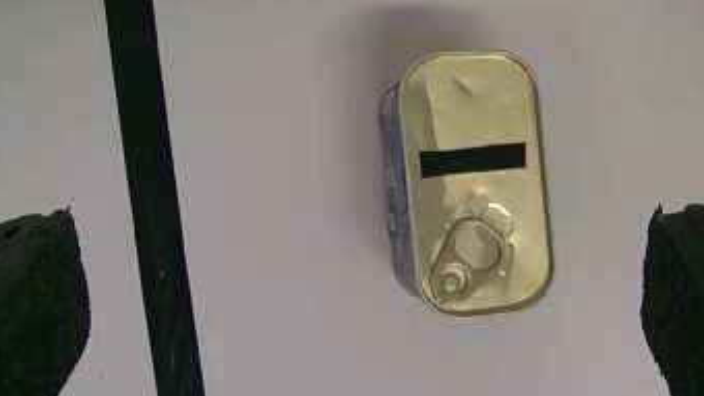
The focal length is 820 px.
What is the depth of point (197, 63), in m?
0.330
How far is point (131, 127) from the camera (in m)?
0.321
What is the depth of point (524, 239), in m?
0.316
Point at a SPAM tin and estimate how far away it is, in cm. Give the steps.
Location: (475, 129)
Opposite edges: (451, 53), (477, 313)
Apparent span = sqrt((477 - 451)^2 + (313 - 53)^2) = 261 px
Actual span: about 9.9 cm
Depth = focal length * actual span / apparent span = 820 * 9.9 / 261 = 31.1 cm
